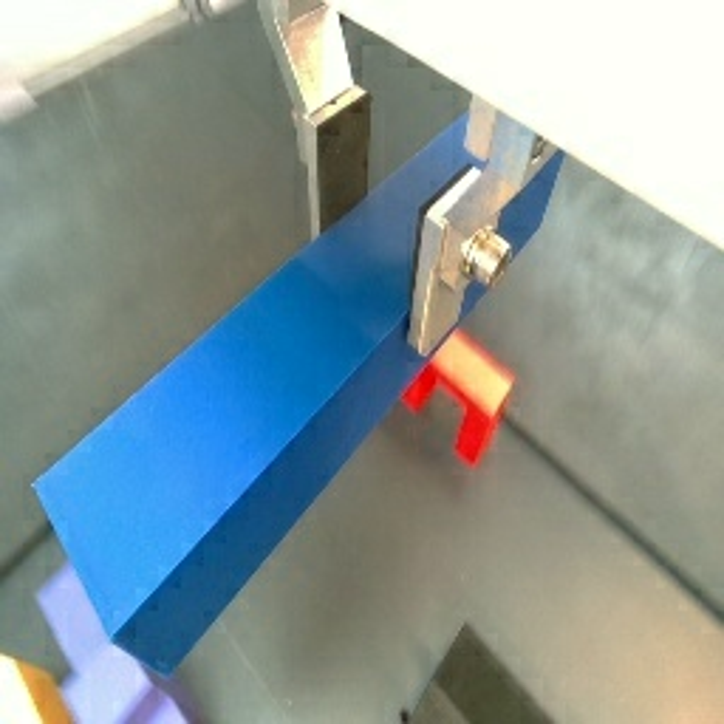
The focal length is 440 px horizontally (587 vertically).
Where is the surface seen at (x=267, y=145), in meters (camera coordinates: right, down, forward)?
(-0.086, -0.164, 0.440)

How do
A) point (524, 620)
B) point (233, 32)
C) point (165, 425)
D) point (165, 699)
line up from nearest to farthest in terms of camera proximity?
point (165, 425)
point (165, 699)
point (524, 620)
point (233, 32)

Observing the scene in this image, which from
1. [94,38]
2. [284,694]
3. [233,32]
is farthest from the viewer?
[233,32]

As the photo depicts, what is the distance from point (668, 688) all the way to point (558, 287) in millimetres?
235

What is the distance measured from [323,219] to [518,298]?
0.929 feet

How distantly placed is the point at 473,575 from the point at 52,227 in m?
0.384

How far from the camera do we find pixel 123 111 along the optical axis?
1.197 ft

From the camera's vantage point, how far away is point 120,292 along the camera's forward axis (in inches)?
14.53

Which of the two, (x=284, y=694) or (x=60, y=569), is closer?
(x=284, y=694)

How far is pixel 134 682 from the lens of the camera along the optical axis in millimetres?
217

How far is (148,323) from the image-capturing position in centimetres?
38.3

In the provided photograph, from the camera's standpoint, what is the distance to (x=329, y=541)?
1.154 feet

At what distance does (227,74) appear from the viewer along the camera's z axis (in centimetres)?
41.4

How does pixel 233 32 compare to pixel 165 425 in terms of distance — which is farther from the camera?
pixel 233 32

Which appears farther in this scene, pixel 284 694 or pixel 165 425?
pixel 284 694

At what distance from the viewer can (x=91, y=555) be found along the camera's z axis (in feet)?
0.342

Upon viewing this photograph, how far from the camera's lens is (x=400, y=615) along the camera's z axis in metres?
0.328

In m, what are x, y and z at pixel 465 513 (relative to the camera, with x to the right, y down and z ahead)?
(0.092, 0.092, 0.365)

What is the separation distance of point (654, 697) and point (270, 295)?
346mm

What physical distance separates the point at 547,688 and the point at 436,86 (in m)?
0.370

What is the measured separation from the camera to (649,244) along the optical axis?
1.074 ft

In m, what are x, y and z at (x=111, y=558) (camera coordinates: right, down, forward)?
(-0.057, 0.034, 0.104)

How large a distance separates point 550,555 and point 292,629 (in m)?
0.205
